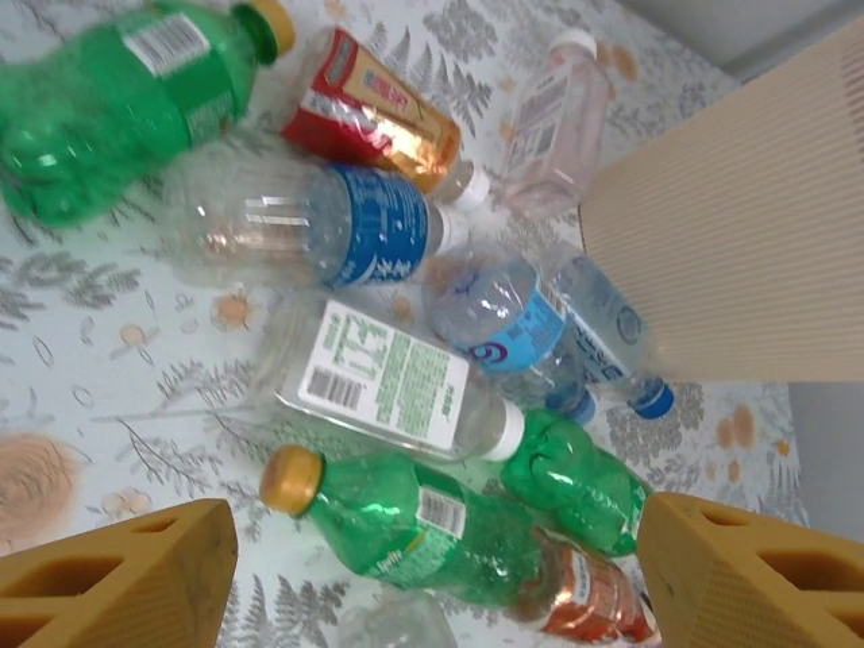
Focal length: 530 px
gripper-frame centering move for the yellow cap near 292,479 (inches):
left by 2.5, down by 3.6
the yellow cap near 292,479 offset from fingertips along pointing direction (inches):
4.5
